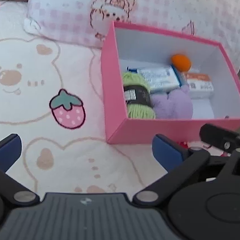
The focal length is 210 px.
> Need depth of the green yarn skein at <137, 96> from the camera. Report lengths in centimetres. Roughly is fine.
35 centimetres
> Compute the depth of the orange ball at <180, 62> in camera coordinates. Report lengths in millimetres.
474 millimetres
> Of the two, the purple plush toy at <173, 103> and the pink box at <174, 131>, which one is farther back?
The purple plush toy
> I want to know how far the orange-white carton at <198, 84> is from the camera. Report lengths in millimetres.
478 millimetres
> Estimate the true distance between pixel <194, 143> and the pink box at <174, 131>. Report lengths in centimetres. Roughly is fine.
12 centimetres
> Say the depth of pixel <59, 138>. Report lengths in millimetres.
352 millimetres
